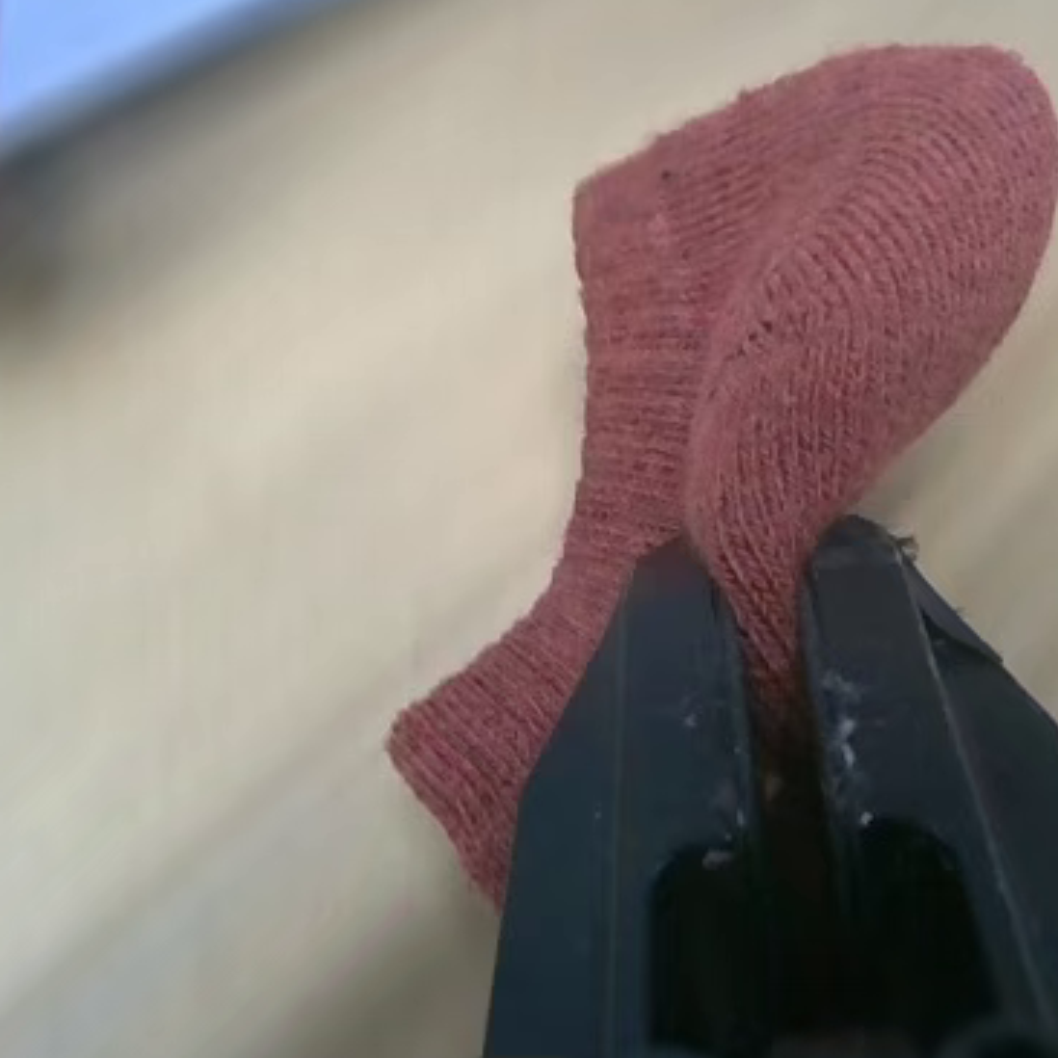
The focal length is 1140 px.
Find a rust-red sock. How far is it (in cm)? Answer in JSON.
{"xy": [813, 299], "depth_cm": 9.3}
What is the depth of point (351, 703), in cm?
15.5
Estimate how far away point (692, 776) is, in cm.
6.8
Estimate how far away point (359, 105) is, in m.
0.216
